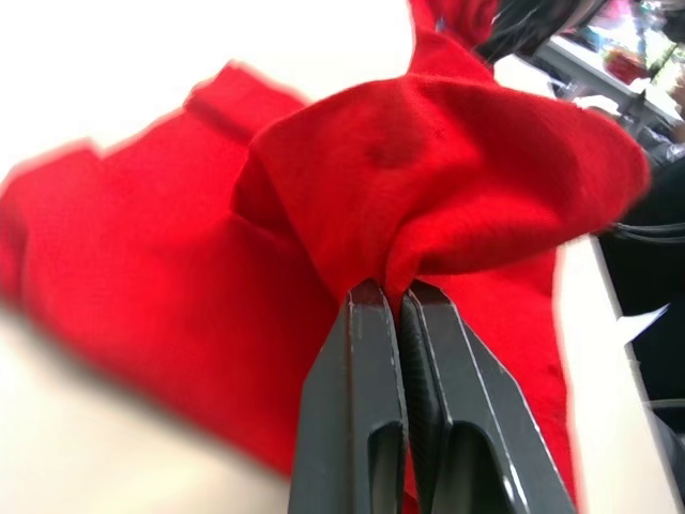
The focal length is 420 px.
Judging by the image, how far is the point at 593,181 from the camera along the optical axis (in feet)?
0.280

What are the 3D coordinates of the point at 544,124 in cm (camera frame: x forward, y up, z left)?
(8.5, 2.7, -4.1)

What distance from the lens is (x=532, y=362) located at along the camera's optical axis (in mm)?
191

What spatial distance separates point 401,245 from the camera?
8.5 cm

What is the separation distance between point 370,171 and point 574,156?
0.042 metres

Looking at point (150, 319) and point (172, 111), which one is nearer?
point (150, 319)

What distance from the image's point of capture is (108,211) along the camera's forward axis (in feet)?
0.452

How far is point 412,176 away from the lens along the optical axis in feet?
0.289

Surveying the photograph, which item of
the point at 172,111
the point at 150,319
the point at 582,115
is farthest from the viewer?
the point at 172,111

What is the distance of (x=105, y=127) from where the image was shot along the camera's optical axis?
0.582 feet

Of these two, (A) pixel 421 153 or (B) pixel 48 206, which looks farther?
(B) pixel 48 206

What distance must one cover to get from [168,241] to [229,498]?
3.15 inches

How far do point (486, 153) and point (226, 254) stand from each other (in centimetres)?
9.1

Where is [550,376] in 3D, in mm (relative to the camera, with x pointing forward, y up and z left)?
(195, -56, -97)

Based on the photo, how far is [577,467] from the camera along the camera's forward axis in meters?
0.178

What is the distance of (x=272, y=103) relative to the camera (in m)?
0.235

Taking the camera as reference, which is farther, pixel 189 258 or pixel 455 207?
pixel 189 258

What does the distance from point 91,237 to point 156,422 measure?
0.194 feet

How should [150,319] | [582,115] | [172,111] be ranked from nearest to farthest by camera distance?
[582,115], [150,319], [172,111]

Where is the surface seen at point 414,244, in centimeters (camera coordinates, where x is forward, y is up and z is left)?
(8.4, 0.2, -1.4)

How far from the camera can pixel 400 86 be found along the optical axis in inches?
3.71

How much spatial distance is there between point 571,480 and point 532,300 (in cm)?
8.3
